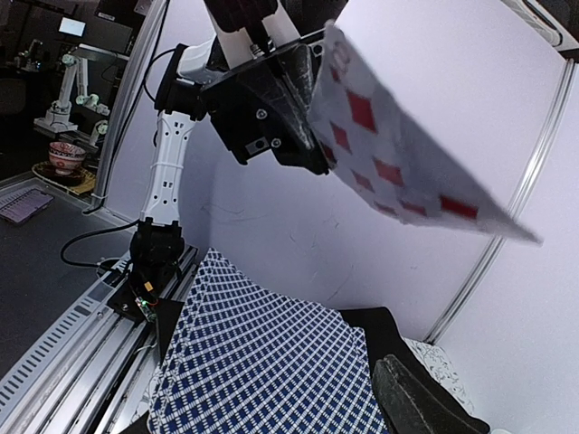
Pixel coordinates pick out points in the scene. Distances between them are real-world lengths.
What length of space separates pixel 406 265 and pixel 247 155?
670mm

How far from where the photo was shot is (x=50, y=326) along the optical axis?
345mm

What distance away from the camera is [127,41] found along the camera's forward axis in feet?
10.009

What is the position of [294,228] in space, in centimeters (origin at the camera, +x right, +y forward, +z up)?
(0.8, 73.5, -3.1)

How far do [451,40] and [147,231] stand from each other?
76.4 centimetres

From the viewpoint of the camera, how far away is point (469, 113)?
63.5 cm

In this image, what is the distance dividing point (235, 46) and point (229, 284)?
137 millimetres

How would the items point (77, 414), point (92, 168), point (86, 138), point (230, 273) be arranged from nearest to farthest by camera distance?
point (230, 273)
point (77, 414)
point (92, 168)
point (86, 138)

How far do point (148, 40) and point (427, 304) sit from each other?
3.252ft

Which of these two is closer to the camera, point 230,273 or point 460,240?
point 230,273

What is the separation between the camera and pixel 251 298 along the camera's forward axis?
11.3 centimetres

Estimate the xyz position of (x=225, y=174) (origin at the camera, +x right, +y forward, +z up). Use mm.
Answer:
(-151, 697, 93)

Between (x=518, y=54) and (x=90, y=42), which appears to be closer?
(x=518, y=54)

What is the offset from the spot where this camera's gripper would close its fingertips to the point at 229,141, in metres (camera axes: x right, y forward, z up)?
(-0.041, 0.099, 0.100)

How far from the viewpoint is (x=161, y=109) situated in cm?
47.3

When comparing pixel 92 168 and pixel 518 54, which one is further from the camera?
pixel 92 168

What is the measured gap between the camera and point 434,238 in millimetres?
736

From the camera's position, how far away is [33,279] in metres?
0.397

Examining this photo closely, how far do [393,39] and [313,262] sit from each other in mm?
569

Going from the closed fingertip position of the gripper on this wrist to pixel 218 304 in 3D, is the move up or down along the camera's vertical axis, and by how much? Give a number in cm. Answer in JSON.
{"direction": "up", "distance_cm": 2.2}

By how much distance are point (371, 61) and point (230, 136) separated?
0.554 metres

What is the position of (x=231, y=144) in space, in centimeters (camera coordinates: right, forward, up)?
(-3.9, 19.6, 4.7)

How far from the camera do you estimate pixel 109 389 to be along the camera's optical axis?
1.054ft

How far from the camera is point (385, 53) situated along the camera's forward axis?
1.974 feet

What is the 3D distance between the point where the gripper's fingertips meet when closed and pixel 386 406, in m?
0.032

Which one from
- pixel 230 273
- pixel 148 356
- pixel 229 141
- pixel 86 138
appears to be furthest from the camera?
pixel 86 138

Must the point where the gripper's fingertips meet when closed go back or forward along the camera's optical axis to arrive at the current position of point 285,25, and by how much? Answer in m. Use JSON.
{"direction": "forward", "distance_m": 0.073}
